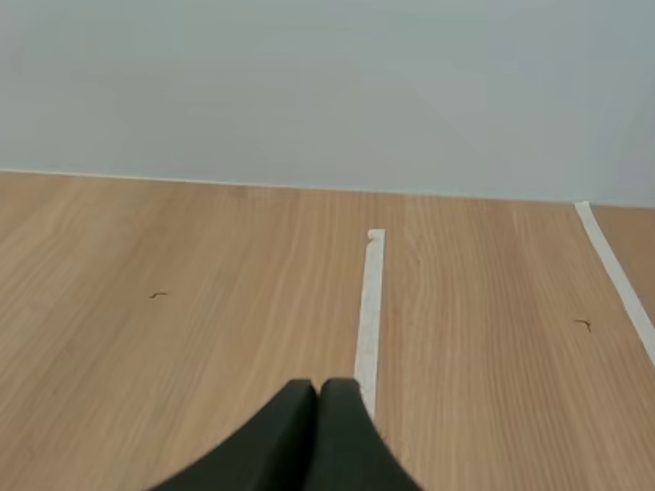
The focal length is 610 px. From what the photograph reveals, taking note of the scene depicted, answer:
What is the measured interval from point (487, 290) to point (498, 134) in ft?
0.454

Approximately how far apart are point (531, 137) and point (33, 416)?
36.8 centimetres

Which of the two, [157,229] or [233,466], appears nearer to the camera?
[233,466]

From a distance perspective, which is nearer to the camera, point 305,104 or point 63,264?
point 63,264

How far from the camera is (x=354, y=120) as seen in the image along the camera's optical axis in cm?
46.1

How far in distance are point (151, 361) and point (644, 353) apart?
272 millimetres

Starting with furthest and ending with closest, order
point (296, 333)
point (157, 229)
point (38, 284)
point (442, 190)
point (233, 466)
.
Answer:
point (442, 190), point (157, 229), point (38, 284), point (296, 333), point (233, 466)

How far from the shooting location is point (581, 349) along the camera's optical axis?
1.094ft

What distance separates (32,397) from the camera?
1.023 feet

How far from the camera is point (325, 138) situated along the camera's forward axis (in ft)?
1.550

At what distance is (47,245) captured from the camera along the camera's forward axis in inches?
16.82

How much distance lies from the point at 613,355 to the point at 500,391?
76mm

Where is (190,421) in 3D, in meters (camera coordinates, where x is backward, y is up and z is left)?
(-0.298, -0.084, 0.064)

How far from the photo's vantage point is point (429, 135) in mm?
461

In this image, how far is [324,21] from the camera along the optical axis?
1.386ft

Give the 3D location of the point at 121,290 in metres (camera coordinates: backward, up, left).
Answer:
(-0.384, -0.028, 0.124)

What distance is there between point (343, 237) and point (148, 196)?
0.159 m

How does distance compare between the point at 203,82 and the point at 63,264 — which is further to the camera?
the point at 203,82

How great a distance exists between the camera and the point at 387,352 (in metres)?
0.335

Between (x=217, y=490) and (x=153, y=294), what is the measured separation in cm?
32.4

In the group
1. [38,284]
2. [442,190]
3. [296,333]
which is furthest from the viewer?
[442,190]

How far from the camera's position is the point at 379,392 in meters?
0.310

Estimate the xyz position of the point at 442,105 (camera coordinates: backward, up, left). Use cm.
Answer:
(-44.7, 10.4, -8.6)
